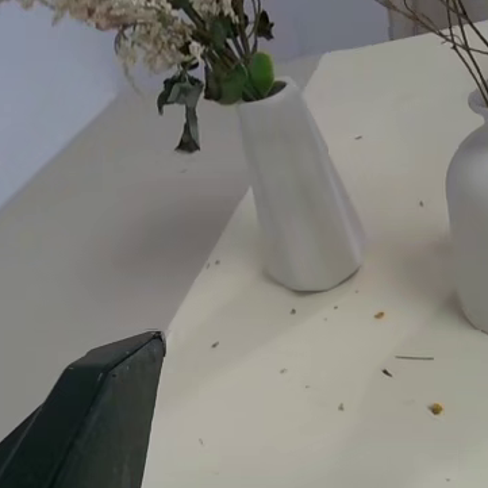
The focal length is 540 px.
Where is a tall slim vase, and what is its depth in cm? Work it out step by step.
Pixel: (299, 187)
Endpoints: (252, 193), (339, 178)
Apparent size = √((339 - 252)² + (193 - 178)²) = 88 px
True size ≈ 6.1 cm
Distance = focal length · true size / apparent size = 540 · 6.1 / 88 = 37.4 cm
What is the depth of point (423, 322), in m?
0.35
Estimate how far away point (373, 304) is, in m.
0.37
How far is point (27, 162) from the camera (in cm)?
76.5
